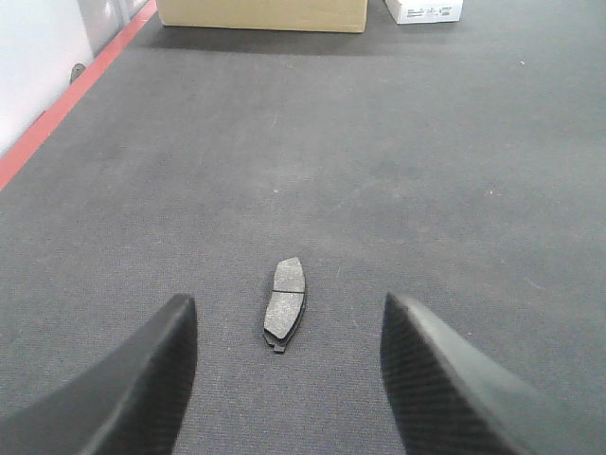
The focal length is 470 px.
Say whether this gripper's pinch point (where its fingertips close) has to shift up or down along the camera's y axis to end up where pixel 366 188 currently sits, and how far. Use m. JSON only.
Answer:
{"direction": "up", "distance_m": 0.055}

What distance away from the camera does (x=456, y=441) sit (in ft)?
0.257

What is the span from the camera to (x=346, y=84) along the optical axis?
84.4cm

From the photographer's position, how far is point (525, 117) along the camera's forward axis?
742 mm

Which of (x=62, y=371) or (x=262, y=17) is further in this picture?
(x=262, y=17)

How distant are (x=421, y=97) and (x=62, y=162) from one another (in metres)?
0.577

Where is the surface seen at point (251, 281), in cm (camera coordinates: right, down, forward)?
(-4.3, 7.9, 49.9)

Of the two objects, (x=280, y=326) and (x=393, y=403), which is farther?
(x=280, y=326)

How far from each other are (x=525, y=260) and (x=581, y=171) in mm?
210

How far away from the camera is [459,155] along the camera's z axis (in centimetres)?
66.6

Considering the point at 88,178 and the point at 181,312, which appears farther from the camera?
the point at 88,178

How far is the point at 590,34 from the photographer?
38.92 inches

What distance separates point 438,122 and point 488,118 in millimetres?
80

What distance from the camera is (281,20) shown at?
1.024 meters

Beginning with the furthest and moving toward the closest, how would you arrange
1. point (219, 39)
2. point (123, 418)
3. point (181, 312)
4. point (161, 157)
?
point (219, 39) → point (161, 157) → point (181, 312) → point (123, 418)

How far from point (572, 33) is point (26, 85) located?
1064mm

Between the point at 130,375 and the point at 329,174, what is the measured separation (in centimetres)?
57.2

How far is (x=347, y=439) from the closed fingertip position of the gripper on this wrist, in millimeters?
302

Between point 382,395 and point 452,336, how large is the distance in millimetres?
336

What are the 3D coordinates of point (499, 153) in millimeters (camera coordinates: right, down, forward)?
(295, -77, 669)

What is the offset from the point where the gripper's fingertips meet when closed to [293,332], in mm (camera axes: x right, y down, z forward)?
(1, 89, 325)

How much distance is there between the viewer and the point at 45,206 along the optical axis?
1.972 feet

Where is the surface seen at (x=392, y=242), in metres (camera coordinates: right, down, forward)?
(0.116, 0.040, 0.538)

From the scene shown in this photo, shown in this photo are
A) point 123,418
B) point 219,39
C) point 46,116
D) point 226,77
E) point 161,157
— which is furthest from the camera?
point 219,39

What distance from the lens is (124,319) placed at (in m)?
0.466

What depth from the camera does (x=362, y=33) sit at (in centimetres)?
101.8

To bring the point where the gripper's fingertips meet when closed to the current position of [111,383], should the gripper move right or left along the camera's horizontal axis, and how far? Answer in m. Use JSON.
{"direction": "left", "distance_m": 0.029}
